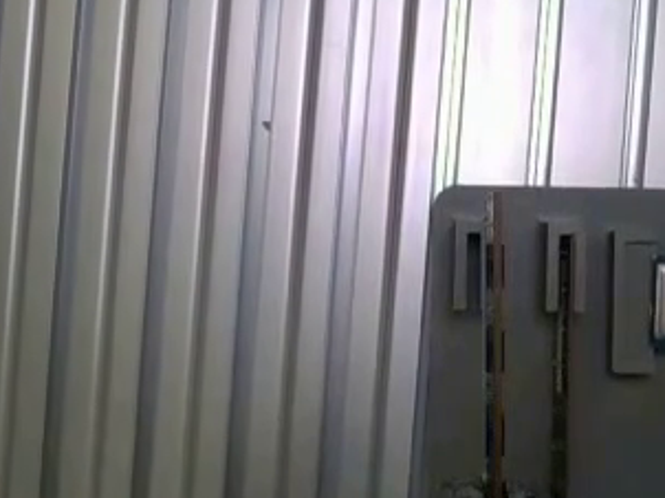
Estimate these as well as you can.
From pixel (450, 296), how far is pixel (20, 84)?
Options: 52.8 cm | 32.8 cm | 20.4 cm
20.4 cm
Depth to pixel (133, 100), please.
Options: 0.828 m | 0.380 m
0.380 m
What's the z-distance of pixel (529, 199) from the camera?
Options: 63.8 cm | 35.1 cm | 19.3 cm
35.1 cm
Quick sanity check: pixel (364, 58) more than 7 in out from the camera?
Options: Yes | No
Yes
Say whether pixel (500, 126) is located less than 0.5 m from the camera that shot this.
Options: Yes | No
Yes
